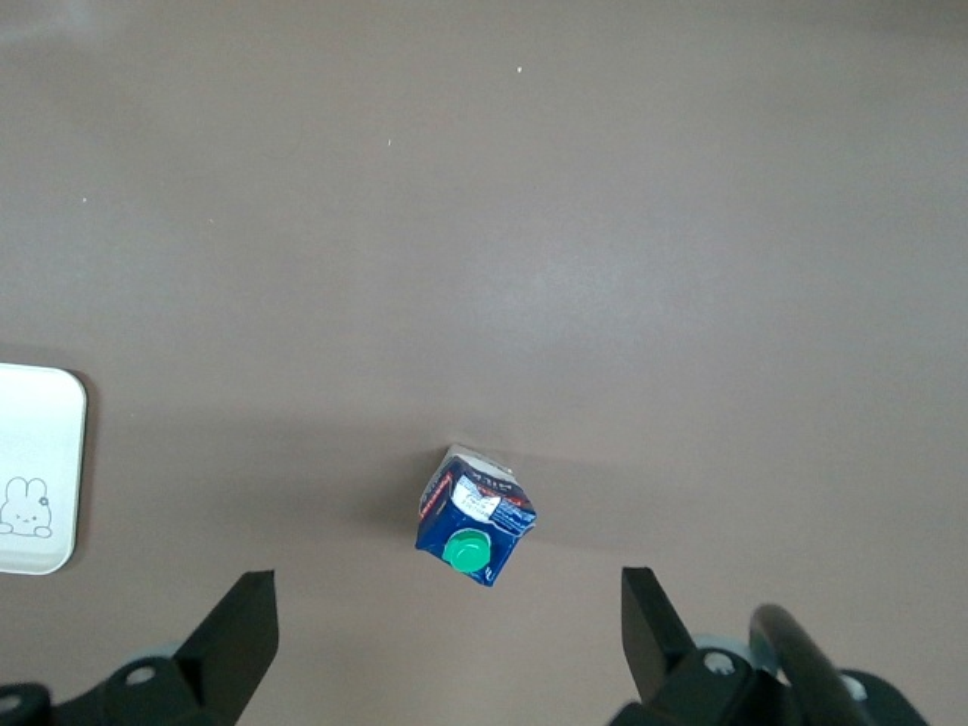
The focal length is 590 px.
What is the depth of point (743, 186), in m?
0.613
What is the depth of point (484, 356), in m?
0.618
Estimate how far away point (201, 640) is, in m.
0.116
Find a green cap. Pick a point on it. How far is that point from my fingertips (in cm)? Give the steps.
Where the fingertips would meet: at (449, 578), depth ≈ 16.4 cm
Green cap: at (469, 545), depth ≈ 42.1 cm
Ahead = object depth - fingertip depth = 42.1 - 16.4 = 25.7 cm
Right of the fingertips ≈ -0.2 cm
Down from the fingertips ≈ 7.0 cm
Straight-line distance = √(ahead² + right² + down²) = √(25.7² + (-0.2)² + 7.0²) = 26.6 cm
